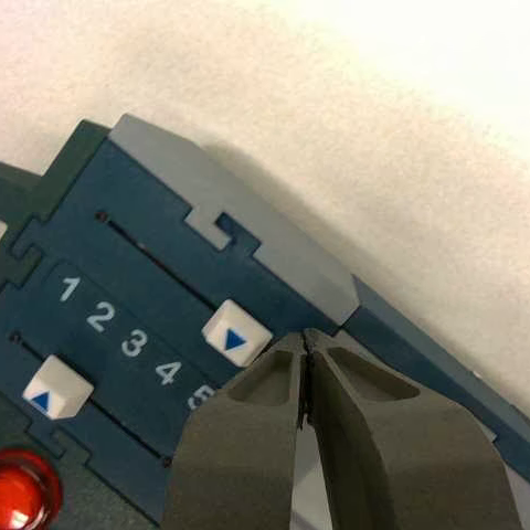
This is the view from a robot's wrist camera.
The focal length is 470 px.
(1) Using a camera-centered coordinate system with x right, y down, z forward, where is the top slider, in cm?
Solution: (-1.2, 2.1, 14.3)
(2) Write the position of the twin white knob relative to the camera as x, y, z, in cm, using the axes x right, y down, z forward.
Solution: (-7.2, 4.1, 15.3)
